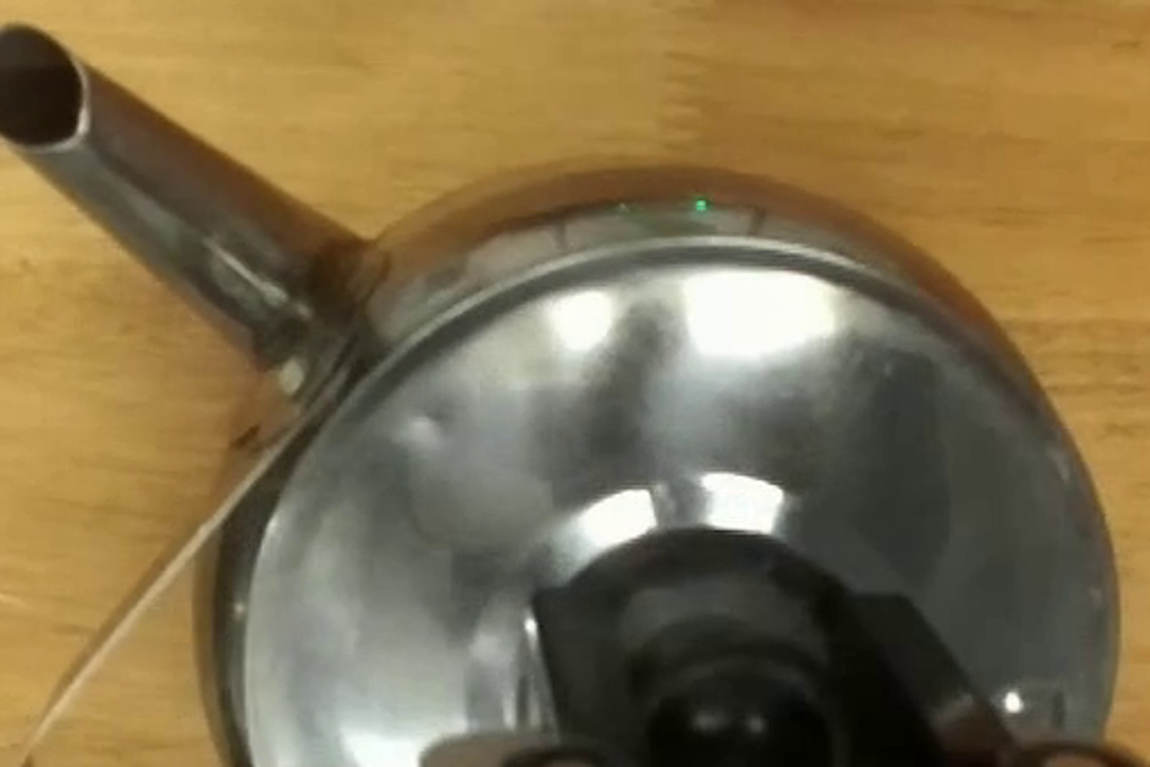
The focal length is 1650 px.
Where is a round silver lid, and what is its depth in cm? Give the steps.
Pixel: (679, 362)
Endpoints: (230, 526), (1072, 448)
Size in pixels = √((1072 − 230)² + (526 − 448)²) = 846 px
Real size ≈ 8.8 cm
Depth = focal length × real size / size in pixels = 1650 × 8.8 / 846 = 17.2 cm
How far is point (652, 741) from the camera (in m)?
0.153
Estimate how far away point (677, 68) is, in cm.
23.9
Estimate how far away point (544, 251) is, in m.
0.164
